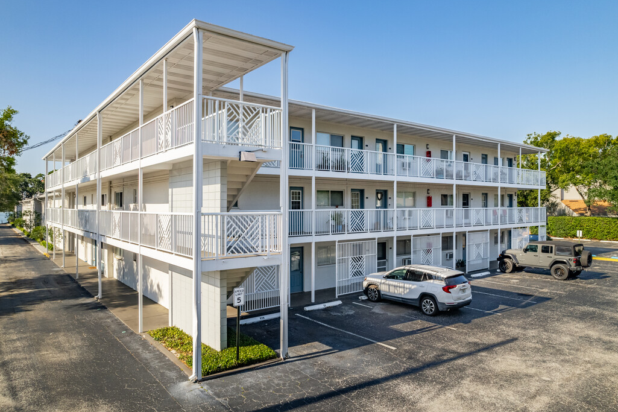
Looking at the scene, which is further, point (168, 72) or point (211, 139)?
point (168, 72)

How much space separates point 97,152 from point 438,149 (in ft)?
60.5

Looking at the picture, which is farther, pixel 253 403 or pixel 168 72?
pixel 168 72

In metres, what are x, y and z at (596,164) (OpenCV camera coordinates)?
(29.28, -4.18, 37.48)

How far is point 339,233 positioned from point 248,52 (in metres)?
8.57

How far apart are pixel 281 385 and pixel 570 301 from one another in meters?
13.2

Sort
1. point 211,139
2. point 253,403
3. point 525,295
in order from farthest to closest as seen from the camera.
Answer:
point 525,295, point 211,139, point 253,403

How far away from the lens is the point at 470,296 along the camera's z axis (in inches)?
513

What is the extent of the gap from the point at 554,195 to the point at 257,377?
49912 millimetres

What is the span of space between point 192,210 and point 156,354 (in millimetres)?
4065

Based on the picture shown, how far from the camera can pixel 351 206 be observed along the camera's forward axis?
18296 mm

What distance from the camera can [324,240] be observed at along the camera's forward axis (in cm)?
1502

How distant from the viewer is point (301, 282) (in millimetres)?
16393

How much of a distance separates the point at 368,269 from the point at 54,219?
22040 mm

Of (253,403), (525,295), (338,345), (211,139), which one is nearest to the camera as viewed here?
(253,403)

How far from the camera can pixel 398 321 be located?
12.3 meters

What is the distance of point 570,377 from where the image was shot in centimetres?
829

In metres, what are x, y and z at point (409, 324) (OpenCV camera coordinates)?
(3.27, 3.86, 11.96)

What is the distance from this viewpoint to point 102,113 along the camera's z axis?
15.1 m

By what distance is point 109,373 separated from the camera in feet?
27.6

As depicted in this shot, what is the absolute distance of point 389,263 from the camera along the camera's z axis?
63.6 ft

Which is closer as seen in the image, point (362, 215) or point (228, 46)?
point (228, 46)

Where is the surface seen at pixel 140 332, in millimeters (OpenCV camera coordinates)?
(-5159, 3868, 11193)
